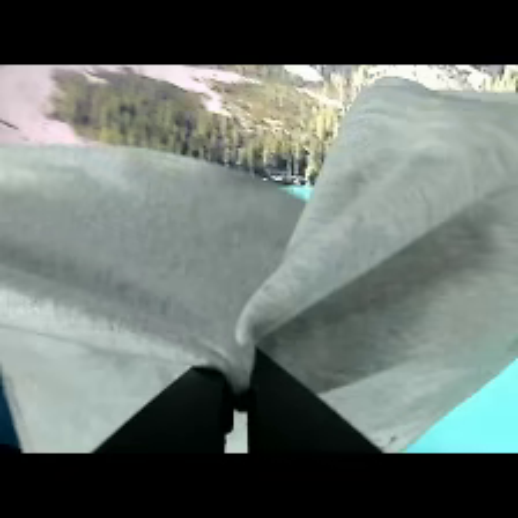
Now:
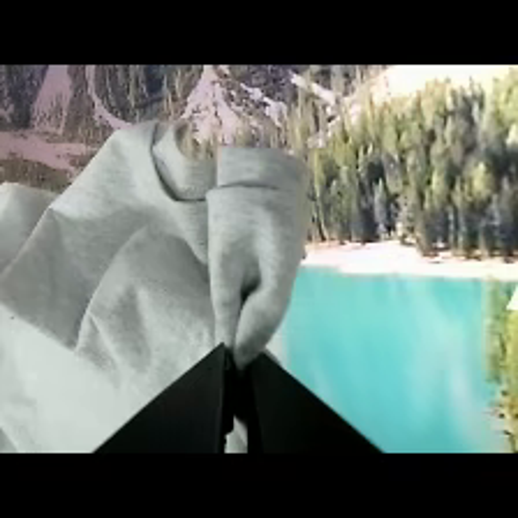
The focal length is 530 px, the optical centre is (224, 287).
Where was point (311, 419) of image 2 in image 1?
on the gripper
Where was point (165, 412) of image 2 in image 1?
on the gripper
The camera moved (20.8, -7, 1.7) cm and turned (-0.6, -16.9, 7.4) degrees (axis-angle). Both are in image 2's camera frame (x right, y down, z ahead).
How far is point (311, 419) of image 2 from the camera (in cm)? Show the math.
Same point in image 1: it moves with the camera, so can't triangulate
Depth by eye ≈ 13.5 cm
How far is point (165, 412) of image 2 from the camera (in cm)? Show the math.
Same point in image 1: it moves with the camera, so can't triangulate
Depth by eye ≈ 13.8 cm
